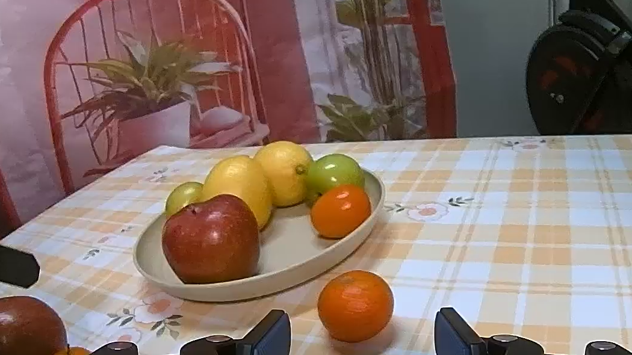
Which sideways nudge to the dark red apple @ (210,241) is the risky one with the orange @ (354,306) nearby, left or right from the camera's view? right
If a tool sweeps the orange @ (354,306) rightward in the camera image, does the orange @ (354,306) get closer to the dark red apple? no
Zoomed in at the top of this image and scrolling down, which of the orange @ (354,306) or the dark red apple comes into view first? the dark red apple
